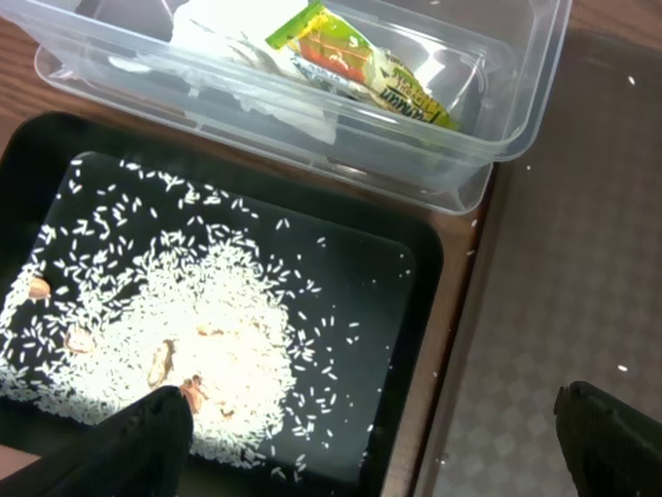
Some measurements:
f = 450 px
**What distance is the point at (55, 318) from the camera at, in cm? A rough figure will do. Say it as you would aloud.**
Thirty-one centimetres.

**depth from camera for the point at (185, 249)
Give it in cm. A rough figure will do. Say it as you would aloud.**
Thirty-one centimetres.

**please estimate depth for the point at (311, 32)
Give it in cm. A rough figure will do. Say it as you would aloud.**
Thirty centimetres.

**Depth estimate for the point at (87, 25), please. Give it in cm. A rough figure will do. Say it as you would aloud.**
Twenty-three centimetres.

